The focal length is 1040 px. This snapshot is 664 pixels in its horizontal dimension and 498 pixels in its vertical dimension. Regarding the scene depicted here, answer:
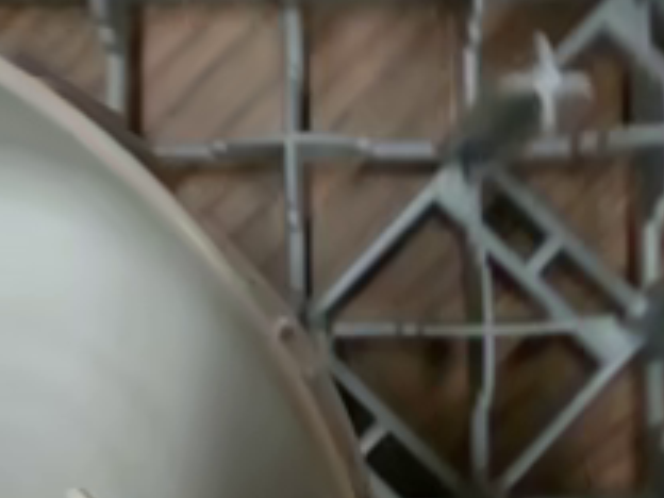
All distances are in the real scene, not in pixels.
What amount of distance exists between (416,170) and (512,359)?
1.76 inches

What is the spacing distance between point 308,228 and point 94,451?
88 millimetres

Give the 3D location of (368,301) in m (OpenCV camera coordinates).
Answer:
(0.008, 0.011, 0.219)

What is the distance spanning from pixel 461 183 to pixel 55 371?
102 mm

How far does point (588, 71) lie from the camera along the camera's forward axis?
0.220m

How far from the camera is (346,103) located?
22.5 centimetres

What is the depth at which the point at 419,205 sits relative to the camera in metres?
0.215

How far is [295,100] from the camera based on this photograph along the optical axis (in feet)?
0.718

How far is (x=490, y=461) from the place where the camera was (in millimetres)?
216

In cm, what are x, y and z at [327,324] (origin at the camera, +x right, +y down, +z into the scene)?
(-0.1, 1.5, 21.8)

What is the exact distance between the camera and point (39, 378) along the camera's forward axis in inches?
5.51

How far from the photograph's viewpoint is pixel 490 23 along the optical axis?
0.713ft

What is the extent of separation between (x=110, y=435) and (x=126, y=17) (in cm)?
10.6

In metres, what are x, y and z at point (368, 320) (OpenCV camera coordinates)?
(0.008, 0.015, 0.219)

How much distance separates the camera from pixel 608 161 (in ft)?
0.718

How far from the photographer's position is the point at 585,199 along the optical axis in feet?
0.720
